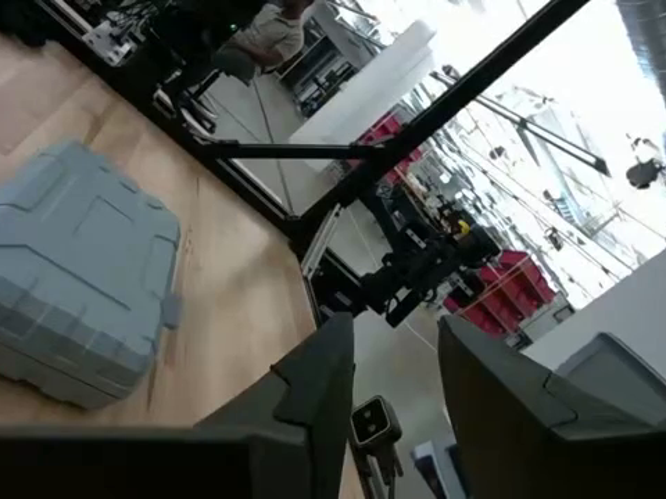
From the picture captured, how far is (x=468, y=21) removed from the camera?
4.015 m

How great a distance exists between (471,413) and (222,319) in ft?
1.247

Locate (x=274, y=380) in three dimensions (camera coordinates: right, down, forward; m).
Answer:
(-0.009, 0.021, 0.071)

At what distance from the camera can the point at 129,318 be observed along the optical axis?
264 millimetres

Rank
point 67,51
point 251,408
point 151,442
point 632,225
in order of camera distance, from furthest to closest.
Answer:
point 632,225 → point 67,51 → point 251,408 → point 151,442

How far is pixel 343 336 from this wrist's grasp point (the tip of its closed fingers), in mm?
22

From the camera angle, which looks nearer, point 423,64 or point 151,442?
point 151,442

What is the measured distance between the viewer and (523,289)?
12.197 feet

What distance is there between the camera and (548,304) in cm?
375.5

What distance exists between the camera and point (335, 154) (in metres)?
0.743

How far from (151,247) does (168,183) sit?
0.241 metres

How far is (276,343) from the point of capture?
49.1cm

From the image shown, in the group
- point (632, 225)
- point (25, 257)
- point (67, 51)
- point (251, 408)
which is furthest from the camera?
point (632, 225)

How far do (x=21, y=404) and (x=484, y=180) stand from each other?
14.935 ft

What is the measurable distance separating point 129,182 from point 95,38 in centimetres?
35.7

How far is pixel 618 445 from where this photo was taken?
0.138 feet

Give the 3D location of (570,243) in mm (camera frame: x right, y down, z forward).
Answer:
(2106, -56, 3871)

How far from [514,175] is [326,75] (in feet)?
6.864

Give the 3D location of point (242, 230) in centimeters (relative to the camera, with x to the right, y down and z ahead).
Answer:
(-12.6, -2.6, 63.2)

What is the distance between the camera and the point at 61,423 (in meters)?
0.243

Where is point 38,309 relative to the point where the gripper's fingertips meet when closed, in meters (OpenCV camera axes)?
(-0.161, 0.010, 0.119)

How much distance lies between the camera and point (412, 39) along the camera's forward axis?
3.873 m

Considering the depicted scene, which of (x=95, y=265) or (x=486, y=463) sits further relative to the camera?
(x=95, y=265)

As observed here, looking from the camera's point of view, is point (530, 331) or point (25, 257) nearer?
point (25, 257)

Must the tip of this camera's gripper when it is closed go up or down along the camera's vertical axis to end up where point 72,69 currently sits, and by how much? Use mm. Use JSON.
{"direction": "up", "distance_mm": 237}

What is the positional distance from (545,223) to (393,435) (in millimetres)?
4036

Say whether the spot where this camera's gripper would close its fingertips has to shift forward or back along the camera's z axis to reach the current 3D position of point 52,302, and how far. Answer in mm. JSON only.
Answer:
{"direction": "forward", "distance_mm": 122}
